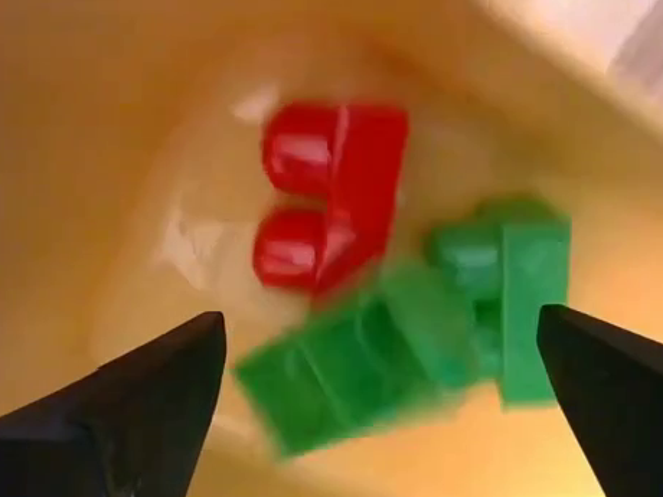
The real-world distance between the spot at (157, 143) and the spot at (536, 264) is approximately 12 cm.
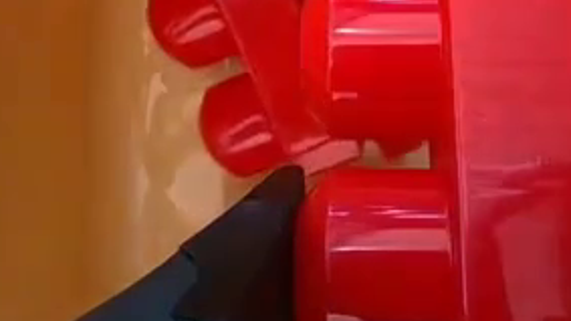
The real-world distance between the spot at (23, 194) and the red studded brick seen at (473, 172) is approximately 11 cm.
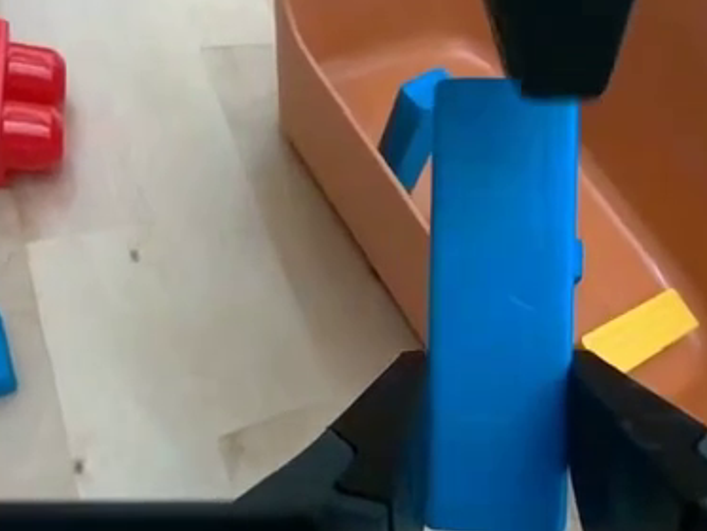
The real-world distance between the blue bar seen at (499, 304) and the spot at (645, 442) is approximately 4 cm.
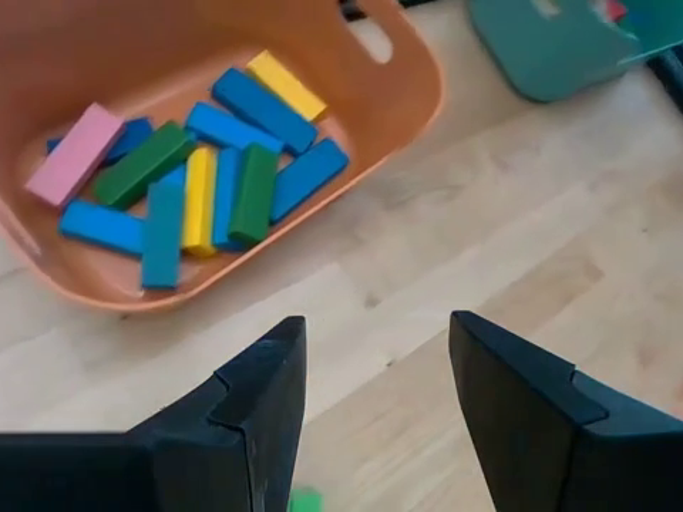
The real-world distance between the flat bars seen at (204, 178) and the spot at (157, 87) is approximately 9 cm.
